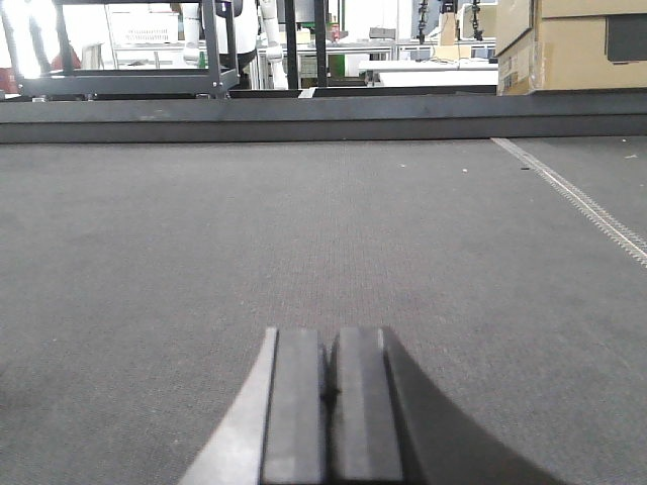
For the surface at (161, 154) versus the surface at (162, 361), closer to the camera is the surface at (162, 361).
Along the camera's viewing axis, the surface at (310, 286) is 44.4 centimetres out.
The depth at the surface at (171, 371) is 34.0 centimetres.
Checking the surface at (284, 252) against the surface at (321, 322), the one with less depth is the surface at (321, 322).
The camera is separated from the surface at (399, 369) by 9.5 centimetres.
